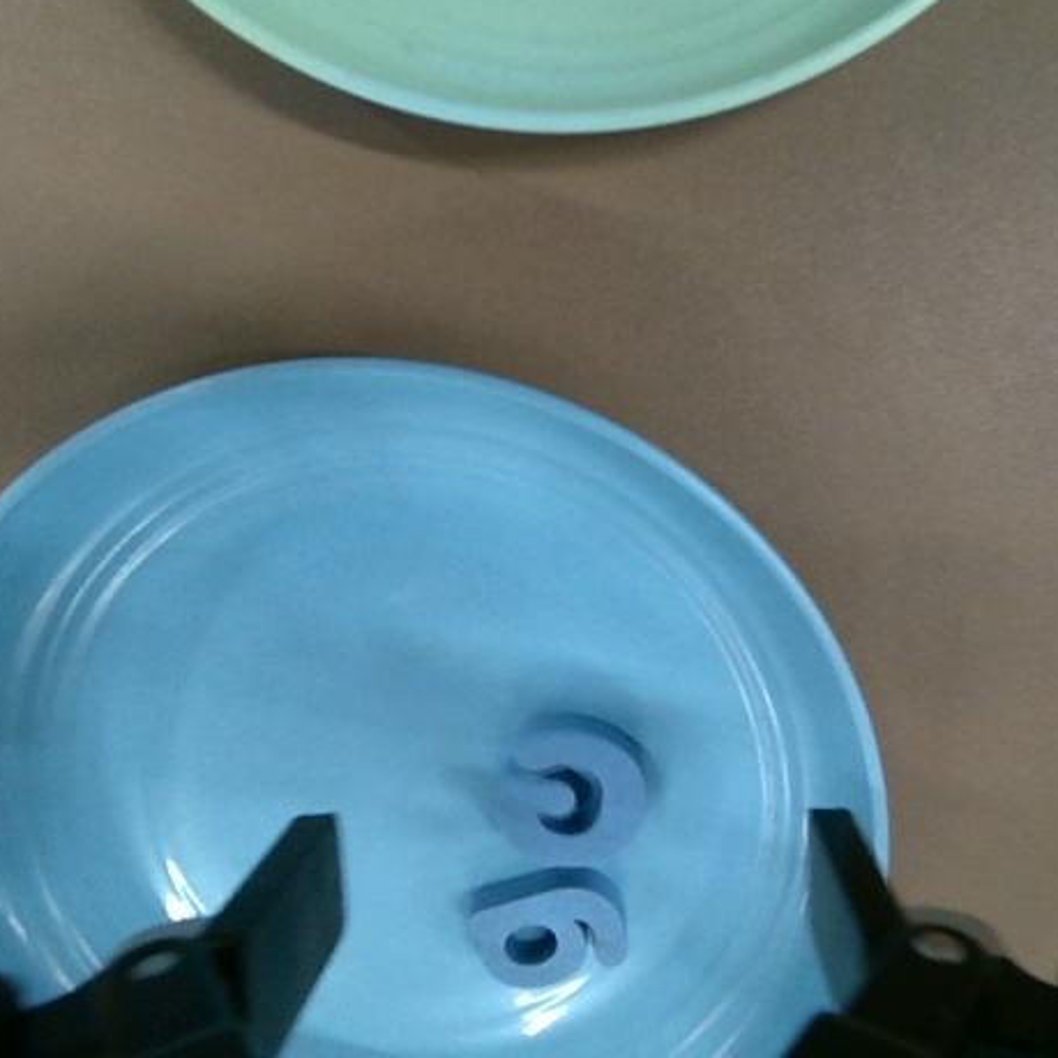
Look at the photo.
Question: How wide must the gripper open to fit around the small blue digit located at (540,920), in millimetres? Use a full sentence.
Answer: The real-world width of the small blue digit located at (540,920) is close to 33 millimetres.

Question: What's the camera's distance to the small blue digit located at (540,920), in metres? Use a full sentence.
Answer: From the viewpoint of this photo, the small blue digit located at (540,920) is 0.194 metres away.

